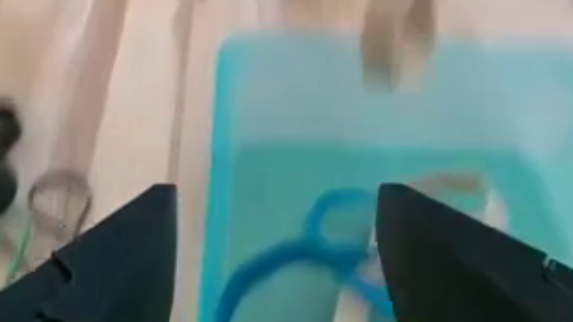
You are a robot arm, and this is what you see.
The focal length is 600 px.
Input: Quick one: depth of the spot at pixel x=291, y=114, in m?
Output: 0.340 metres.
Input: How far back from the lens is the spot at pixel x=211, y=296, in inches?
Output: It's roughly 10.8 inches from the lens.
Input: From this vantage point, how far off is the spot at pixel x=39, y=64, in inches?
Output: That's 14.5 inches.
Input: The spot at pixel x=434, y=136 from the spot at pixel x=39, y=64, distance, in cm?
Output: 24.5 centimetres or so.
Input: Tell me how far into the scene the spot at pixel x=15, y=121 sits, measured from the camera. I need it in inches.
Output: About 12.7 inches.
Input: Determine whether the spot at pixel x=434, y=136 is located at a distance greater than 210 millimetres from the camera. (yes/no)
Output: yes
